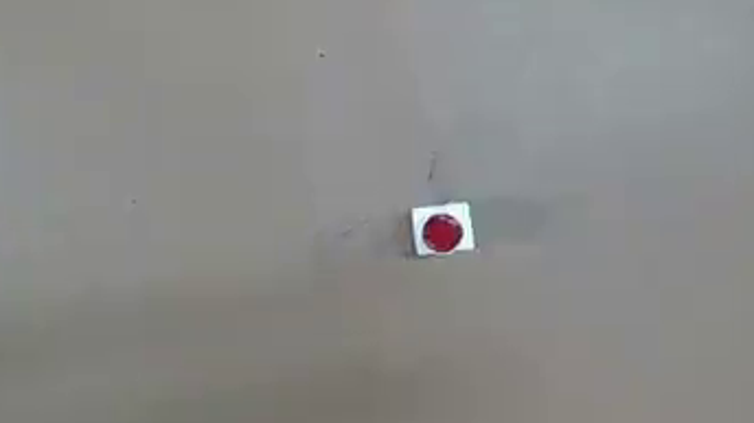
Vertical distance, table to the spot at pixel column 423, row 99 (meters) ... 0.000
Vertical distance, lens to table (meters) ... 0.582
